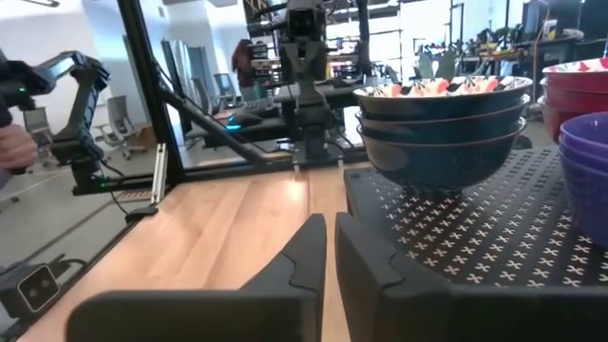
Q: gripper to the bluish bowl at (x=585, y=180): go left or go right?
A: right
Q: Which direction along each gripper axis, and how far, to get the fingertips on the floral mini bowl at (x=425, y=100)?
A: 0.068 meters to the right, then 0.030 meters up, then 0.104 meters forward
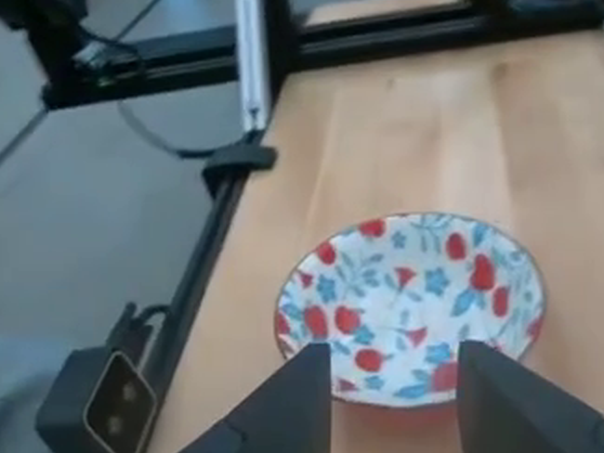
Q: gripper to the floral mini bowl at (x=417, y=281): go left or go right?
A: right
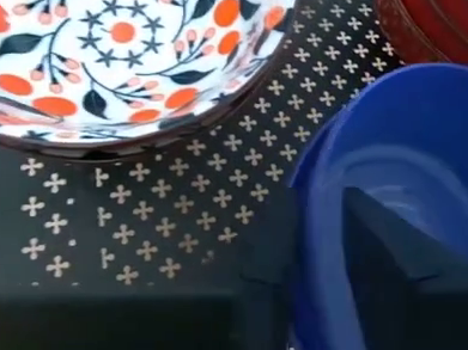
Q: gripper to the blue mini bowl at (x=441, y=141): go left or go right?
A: right
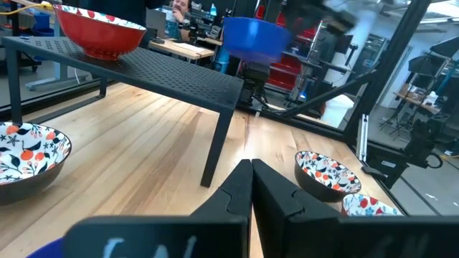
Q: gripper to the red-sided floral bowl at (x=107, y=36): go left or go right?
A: left
